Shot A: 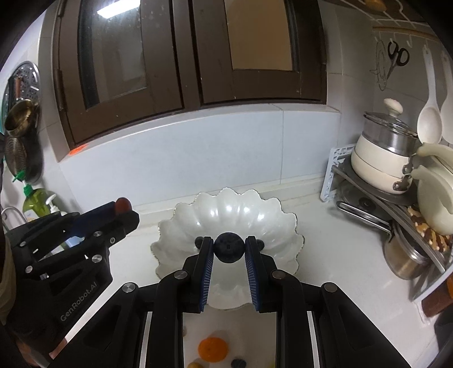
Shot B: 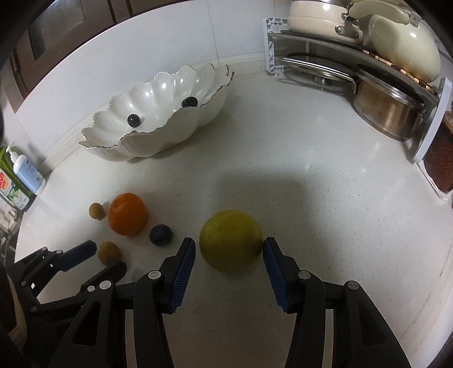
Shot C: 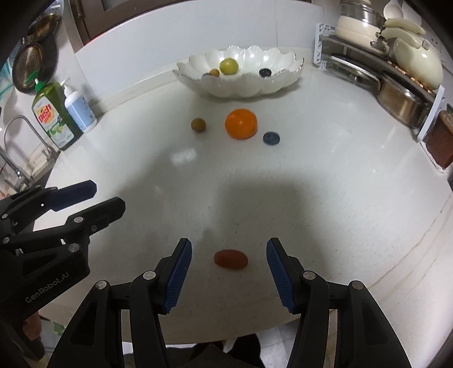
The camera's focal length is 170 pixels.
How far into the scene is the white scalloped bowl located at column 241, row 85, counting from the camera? Close to 242 mm.
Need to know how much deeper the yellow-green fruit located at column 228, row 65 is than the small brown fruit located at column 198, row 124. About 96 mm.
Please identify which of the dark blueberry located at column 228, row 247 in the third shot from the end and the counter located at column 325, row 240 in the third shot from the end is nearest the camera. The dark blueberry is the nearer one.
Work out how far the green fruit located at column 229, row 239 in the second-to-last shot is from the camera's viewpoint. The depth is 109 mm.
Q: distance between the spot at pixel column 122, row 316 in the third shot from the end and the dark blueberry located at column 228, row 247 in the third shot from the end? It comes to 84 mm.
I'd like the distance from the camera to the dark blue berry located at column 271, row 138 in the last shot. Somewhere near 220 mm.
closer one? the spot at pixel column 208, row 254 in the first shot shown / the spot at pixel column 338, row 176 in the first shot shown the spot at pixel column 208, row 254 in the first shot shown
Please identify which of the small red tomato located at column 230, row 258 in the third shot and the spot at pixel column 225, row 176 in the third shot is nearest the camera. The small red tomato located at column 230, row 258 in the third shot is nearer the lens.
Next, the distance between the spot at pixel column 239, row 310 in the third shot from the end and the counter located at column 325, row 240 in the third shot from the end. Best guess: 248 mm.
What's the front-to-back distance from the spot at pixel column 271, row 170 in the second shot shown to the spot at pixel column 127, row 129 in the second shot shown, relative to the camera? 101 mm behind.
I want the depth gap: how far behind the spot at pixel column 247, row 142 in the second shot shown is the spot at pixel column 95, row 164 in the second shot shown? That's about 41 mm.
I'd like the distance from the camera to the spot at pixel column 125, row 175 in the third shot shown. Maybe 235 mm.
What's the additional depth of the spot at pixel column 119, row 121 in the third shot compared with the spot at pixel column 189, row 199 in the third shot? Roughly 144 mm farther from the camera.
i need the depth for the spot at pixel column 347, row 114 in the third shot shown It's roughly 259 mm from the lens.
